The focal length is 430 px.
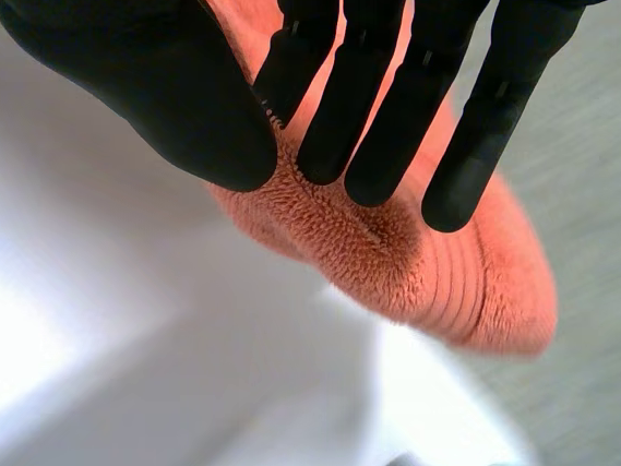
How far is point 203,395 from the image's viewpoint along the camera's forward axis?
0.959 feet

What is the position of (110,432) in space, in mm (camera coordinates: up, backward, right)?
(-108, -236, -108)

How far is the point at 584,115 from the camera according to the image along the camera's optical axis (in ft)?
1.604

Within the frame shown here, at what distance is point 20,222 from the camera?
283mm

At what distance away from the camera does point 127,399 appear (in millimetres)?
254

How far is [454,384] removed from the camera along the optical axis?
0.586 metres

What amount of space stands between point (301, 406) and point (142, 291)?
15.4 cm

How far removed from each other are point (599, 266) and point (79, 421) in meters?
0.550

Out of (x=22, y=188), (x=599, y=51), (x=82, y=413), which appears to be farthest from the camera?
(x=599, y=51)

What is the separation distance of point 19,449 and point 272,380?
0.178 m

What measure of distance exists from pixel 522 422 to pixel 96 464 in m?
0.550

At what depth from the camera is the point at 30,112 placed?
1.179 ft

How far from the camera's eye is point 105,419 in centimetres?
23.8

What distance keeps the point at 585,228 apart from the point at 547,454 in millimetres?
308

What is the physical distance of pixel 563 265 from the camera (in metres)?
0.526

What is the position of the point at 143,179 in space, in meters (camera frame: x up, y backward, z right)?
(0.051, -0.404, -0.157)

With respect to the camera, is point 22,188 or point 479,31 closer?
point 22,188

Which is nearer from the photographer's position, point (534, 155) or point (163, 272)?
point (163, 272)

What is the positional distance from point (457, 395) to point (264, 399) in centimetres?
34.5

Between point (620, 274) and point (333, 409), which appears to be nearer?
point (333, 409)

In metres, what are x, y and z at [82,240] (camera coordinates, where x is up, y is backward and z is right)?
(-0.005, -0.308, -0.163)

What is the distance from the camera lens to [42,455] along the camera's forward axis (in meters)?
0.208

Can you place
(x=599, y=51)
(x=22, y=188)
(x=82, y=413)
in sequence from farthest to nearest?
1. (x=599, y=51)
2. (x=22, y=188)
3. (x=82, y=413)
